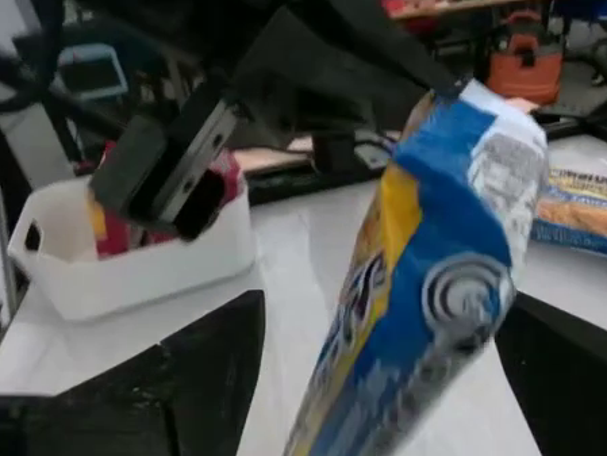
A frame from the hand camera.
- Looking at this photo, is pixel (106, 206) or pixel (362, 168) farther from where the picture was taken?
= pixel (362, 168)
- Depth estimate for pixel (583, 144), please. Use metres. Roughly is fine.
= 0.56
- I want to know how far pixel (465, 58) is from pixel (595, 357). Use metres. Roughly is fine.
= 3.11
